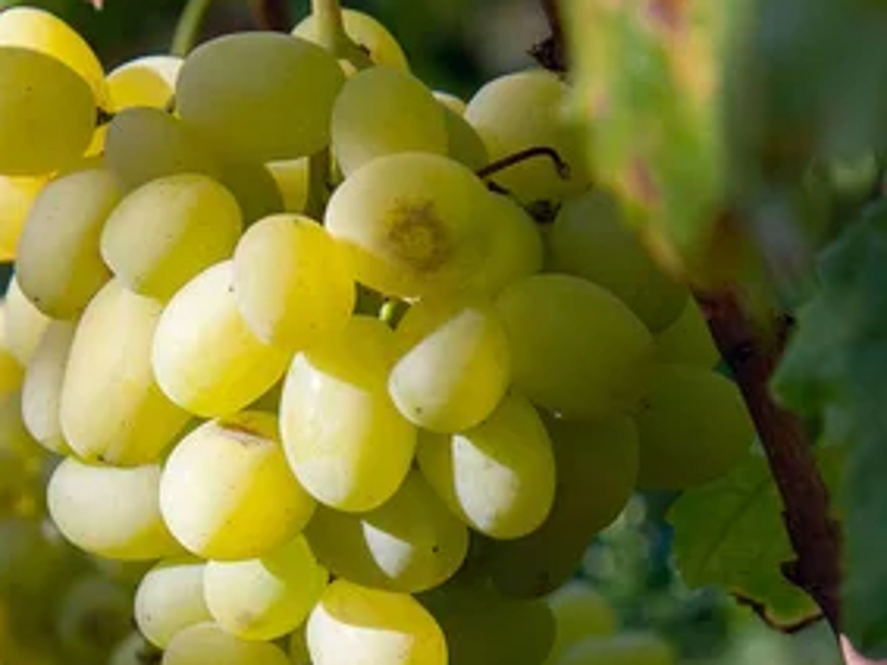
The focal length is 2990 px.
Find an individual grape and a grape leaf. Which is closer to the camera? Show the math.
Individual grape: at (415, 224), depth: about 36.7 cm
Grape leaf: at (741, 544), depth: about 43.6 cm
Comparison: 36.7 < 43.6
Closer: individual grape
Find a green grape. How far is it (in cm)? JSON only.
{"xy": [346, 418], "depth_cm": 37.9}
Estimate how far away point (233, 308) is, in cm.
38.0
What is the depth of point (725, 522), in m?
0.437
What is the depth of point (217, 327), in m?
0.381
